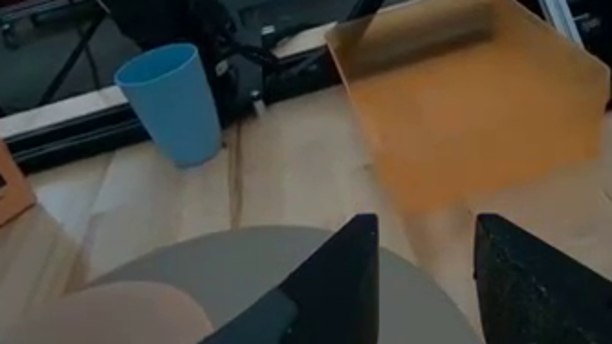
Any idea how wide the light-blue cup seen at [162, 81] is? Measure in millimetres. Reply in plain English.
The physical width of the light-blue cup seen at [162, 81] comes out to 68mm.
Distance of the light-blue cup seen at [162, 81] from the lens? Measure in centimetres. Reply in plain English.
Along the camera's viewing axis, the light-blue cup seen at [162, 81] is 53.4cm out.
